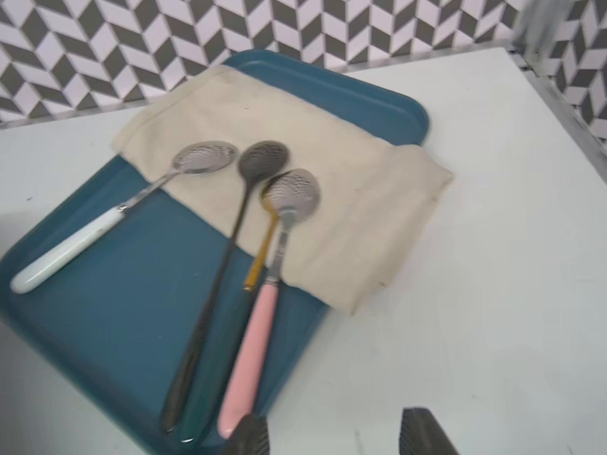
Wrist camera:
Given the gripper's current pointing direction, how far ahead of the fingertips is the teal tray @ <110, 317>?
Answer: 155 mm
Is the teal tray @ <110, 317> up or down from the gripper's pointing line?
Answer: down
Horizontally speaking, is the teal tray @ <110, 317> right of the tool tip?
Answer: no
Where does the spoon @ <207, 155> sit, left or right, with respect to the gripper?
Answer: left
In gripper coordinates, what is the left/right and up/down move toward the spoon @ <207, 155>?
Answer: left by 89 mm / down by 28 mm
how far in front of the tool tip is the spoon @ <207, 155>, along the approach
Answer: 275 mm
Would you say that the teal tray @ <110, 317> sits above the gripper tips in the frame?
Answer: yes
